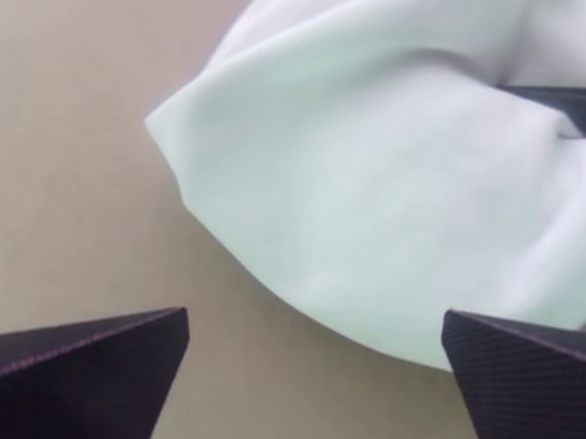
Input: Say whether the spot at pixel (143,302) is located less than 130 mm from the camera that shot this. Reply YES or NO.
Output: NO
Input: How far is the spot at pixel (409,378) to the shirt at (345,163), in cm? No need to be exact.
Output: Around 13 cm.
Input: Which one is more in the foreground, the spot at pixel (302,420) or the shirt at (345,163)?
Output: Should be the shirt at (345,163).
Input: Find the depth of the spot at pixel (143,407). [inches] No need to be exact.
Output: That's 3 in.
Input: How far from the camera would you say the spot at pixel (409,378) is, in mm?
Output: 208 mm or so.
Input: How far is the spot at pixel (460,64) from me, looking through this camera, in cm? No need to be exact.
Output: Somewhere near 13 cm.
